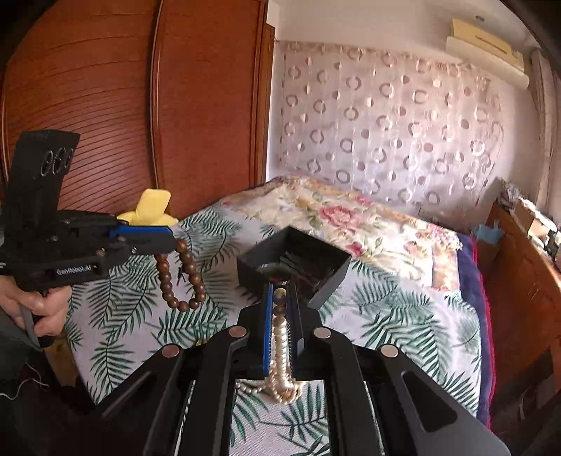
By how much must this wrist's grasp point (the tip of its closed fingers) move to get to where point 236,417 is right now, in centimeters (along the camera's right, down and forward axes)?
(-4.7, 15.5, 3.7)

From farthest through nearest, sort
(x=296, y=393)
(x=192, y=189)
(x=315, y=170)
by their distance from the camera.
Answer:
(x=315, y=170), (x=192, y=189), (x=296, y=393)

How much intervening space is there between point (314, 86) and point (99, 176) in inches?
78.21

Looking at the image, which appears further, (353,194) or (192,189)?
(353,194)

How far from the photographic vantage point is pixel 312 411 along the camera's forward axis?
176mm

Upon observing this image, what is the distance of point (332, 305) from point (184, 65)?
108.7 centimetres

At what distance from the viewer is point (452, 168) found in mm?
1396

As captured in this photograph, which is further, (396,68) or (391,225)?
(396,68)

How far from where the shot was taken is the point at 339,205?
1290 mm

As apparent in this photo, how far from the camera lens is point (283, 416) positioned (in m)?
0.17

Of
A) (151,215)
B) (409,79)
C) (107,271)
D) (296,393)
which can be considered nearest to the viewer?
(107,271)

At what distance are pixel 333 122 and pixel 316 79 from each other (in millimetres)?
494

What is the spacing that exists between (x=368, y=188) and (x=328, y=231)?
4.042 feet

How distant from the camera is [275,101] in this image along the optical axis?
201.5 centimetres

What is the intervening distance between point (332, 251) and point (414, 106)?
1.89 meters

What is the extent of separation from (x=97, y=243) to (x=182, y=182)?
38.69 inches

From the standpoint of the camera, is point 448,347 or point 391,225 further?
point 391,225

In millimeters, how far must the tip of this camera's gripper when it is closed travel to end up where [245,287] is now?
209

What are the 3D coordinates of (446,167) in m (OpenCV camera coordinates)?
(1.493, -0.622, 1.431)

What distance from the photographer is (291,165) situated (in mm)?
2291

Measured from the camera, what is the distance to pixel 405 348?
23.6 cm

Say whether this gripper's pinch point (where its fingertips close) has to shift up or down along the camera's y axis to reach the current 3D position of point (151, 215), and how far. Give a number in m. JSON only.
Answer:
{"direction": "up", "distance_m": 0.109}

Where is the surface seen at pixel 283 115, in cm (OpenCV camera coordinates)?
(4.9, -129.7, 206.1)

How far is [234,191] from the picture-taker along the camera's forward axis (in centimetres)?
137.1

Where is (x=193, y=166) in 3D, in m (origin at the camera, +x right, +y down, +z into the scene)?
(-0.442, -0.362, 1.011)

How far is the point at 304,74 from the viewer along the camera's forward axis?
1.72 m

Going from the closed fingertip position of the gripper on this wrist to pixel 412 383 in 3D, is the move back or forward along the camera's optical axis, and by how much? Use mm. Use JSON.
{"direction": "back", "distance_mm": 87}
